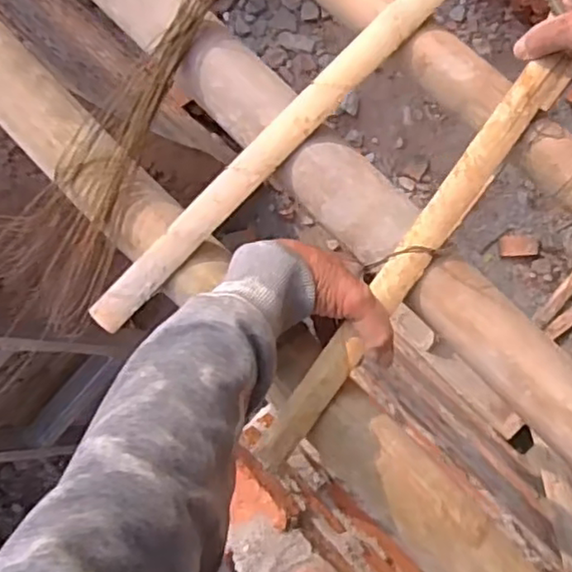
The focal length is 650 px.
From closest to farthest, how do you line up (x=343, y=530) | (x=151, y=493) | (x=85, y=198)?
(x=151, y=493), (x=85, y=198), (x=343, y=530)

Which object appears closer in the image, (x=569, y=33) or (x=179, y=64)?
(x=569, y=33)

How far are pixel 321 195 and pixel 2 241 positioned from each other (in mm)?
1459

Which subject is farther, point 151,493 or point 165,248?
point 165,248

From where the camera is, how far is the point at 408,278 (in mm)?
506

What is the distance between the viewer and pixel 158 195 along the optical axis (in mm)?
578

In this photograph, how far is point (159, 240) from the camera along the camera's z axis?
553mm

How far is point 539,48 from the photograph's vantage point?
1.539 feet

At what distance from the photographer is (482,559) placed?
51.9cm

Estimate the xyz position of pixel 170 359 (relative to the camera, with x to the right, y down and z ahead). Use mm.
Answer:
(-67, 42, 407)

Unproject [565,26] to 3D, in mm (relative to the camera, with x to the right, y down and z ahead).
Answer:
(202, -189, 439)

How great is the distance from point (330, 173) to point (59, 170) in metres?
0.231

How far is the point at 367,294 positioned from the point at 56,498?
247 mm

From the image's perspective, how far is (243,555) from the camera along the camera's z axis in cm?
70.2

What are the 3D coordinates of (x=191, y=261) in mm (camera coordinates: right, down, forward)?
(-77, -22, 561)

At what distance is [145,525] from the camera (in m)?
0.343

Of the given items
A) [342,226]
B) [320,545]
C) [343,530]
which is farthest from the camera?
[343,530]

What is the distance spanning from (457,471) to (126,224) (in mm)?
1060

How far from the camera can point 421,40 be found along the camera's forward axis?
512 millimetres

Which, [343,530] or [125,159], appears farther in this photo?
[343,530]

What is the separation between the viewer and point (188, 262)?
56.0cm

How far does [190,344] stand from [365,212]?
188 millimetres

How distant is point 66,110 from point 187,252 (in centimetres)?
16.4
